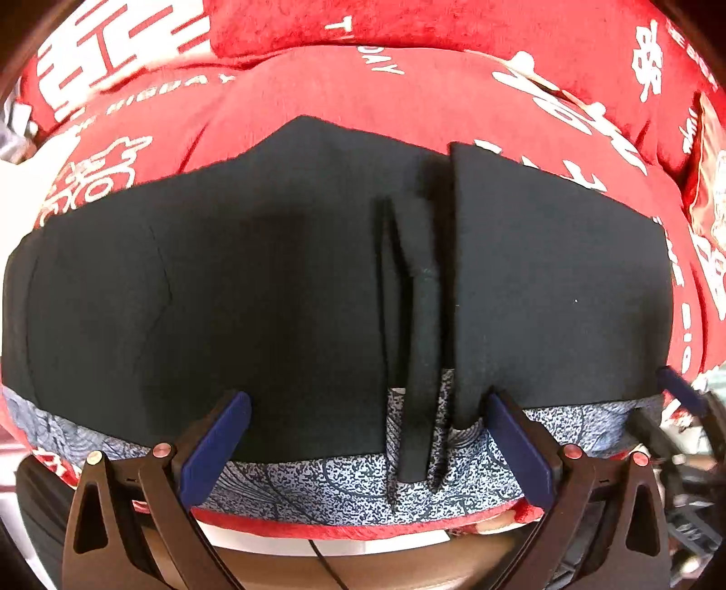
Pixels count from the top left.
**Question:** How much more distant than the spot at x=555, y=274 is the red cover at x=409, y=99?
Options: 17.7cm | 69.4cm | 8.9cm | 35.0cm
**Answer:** 8.9cm

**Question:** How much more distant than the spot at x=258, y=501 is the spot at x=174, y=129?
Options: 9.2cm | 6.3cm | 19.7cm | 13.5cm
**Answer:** 9.2cm

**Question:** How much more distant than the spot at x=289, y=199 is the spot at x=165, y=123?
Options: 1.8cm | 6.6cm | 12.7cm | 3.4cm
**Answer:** 6.6cm

